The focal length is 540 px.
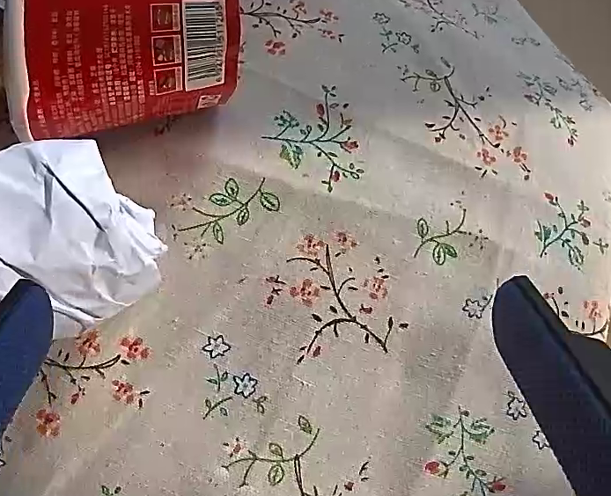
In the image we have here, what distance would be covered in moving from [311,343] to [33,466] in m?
0.116

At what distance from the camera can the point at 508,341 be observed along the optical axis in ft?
0.345

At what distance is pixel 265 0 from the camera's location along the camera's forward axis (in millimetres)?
270

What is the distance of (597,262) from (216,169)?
183 millimetres

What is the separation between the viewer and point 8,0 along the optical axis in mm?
158

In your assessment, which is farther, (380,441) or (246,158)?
(246,158)

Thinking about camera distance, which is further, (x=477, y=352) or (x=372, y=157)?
(x=372, y=157)

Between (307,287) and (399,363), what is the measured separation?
4.7 centimetres

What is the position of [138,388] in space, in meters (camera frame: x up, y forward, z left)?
(-0.054, 0.193, 0.061)

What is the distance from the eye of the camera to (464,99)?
26.7 cm

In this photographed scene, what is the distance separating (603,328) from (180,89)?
0.696 feet

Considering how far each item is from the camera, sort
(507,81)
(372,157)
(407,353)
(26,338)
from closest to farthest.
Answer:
(26,338) < (407,353) < (372,157) < (507,81)

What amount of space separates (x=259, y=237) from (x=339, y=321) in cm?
4.6

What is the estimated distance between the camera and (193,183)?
0.729 feet

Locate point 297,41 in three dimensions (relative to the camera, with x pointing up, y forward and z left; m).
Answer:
(0.104, 0.262, 0.004)

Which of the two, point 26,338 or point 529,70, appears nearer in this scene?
point 26,338

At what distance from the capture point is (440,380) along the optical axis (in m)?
0.208

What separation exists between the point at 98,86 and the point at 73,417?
0.400 ft

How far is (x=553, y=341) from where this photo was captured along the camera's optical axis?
8.8 centimetres

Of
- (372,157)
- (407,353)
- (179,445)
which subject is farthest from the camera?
(372,157)

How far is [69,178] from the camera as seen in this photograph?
153 mm

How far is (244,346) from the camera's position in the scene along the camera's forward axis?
0.669 ft

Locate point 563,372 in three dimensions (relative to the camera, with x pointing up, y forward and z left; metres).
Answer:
(-0.023, 0.084, -0.043)
